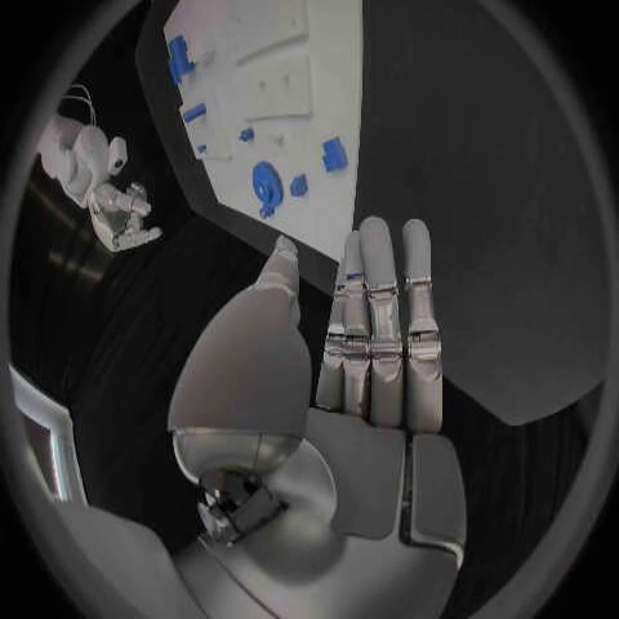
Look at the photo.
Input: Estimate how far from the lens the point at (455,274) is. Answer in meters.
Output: 0.164 meters
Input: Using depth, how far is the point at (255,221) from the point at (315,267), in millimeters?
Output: 161 millimeters
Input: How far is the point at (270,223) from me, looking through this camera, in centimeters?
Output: 32.1 centimeters
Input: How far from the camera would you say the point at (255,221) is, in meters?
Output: 0.352 meters
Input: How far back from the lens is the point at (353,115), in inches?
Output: 4.9 inches
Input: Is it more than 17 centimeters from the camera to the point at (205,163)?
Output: yes
